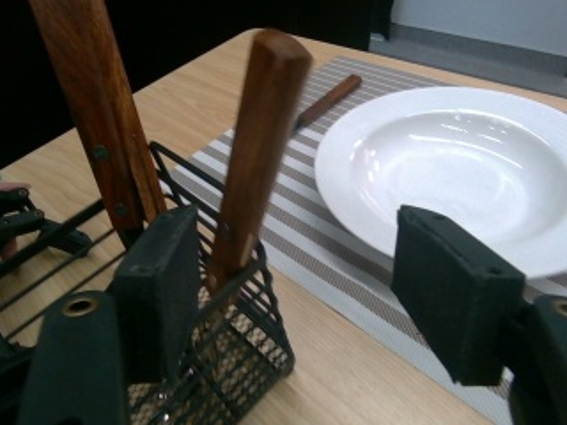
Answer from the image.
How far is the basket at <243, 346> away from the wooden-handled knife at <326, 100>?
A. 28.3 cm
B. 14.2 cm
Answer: A
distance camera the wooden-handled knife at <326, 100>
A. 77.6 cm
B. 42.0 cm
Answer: B
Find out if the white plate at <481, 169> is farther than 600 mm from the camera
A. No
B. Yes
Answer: A
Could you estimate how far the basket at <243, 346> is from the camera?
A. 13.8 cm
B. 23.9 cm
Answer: B
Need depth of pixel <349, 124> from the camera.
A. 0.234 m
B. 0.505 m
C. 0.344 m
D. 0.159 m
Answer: C
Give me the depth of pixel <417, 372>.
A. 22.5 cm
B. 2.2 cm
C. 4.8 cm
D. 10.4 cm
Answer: A
